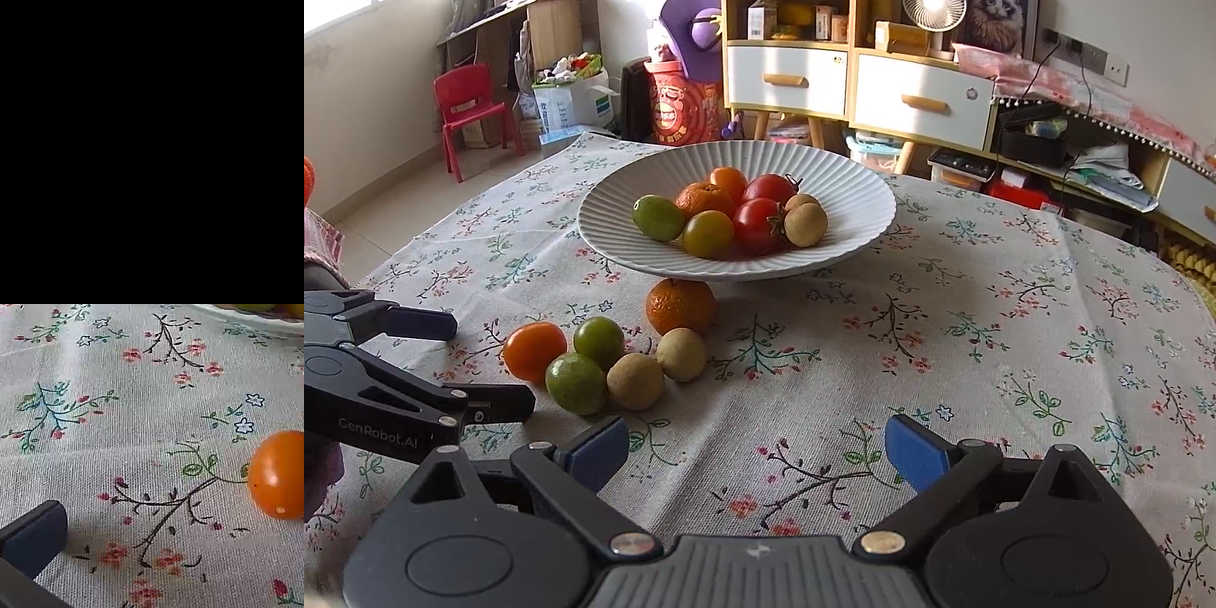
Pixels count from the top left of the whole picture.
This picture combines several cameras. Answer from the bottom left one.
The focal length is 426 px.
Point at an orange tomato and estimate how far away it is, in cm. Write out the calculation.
Location: (287, 473)
Opposite edges: (289, 430), (289, 519)
Apparent size = 519 − 430 = 89 px
Physical size ≈ 3.3 cm
Distance from the camera = focal length × physical size ÷ apparent size = 426 × 3.3 ÷ 89 = 15.8 cm
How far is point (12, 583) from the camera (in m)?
0.070
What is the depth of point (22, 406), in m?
0.197
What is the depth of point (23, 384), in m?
0.209
